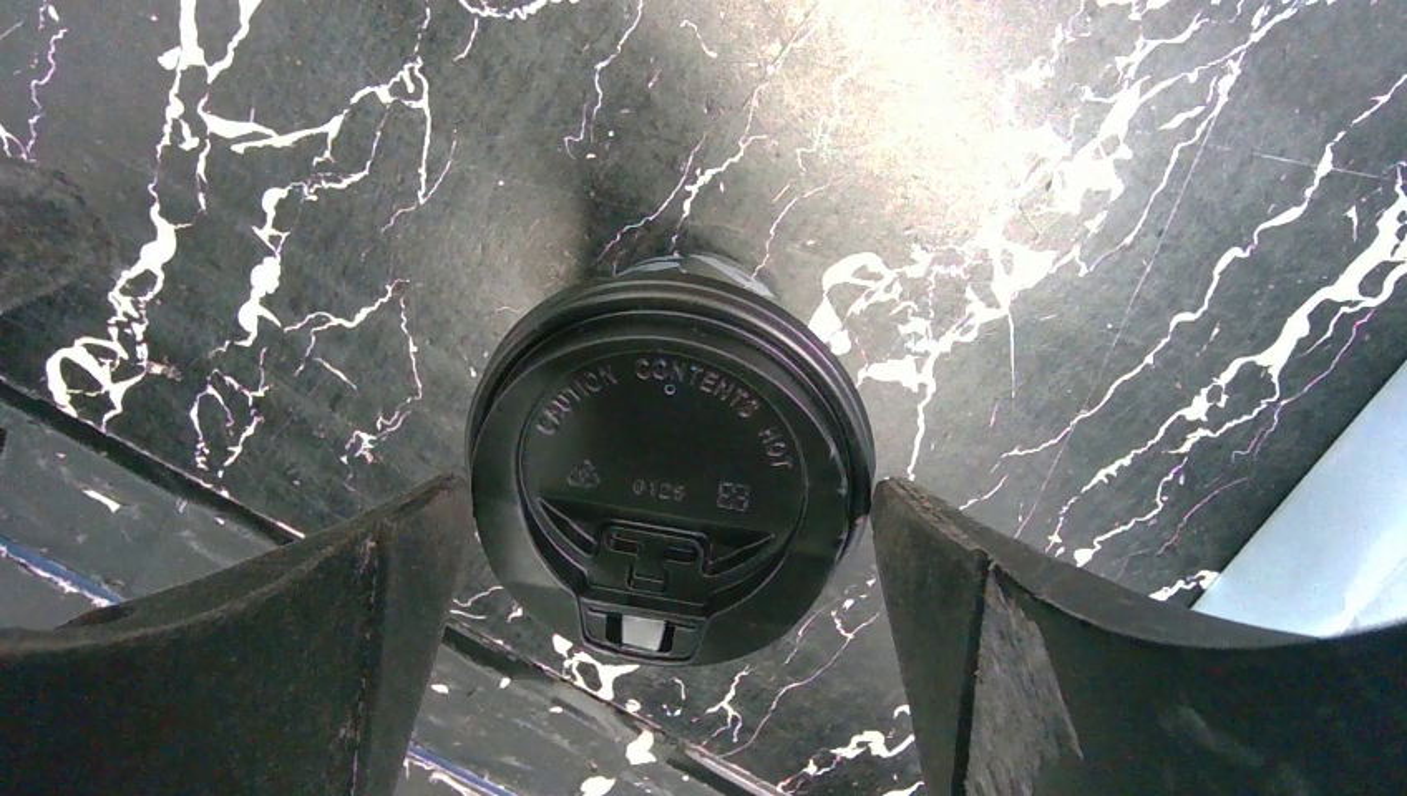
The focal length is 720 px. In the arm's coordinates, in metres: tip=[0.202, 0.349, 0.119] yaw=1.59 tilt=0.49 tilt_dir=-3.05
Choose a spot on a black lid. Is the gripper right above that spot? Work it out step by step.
Black lid: at (671, 443)
Where the gripper would land: (666, 490)
Gap right in the image ≈ 0.001 m
Gap up in the image ≈ 0.012 m
Image right, in the arm's axes = (cos(yaw), sin(yaw)) = (cos(1.59), sin(1.59)) = (-0.019, 1.000)
Image up, in the arm's axes = (-sin(yaw), cos(yaw)) = (-1.000, -0.019)
Move = gap right × image right + gap up × image up = 0.001 × (-0.019, 1.000) + 0.012 × (-1.000, -0.019) = (-0.012, 0.001) m
Goal = tip + move = (0.202, 0.349) + (-0.012, 0.001) = (0.190, 0.350) m
Length of the move = √((-0.012)² + 0.001²) = 0.012 m
Lined up (within 0.02 m)? 0.012 < 0.02, so yes
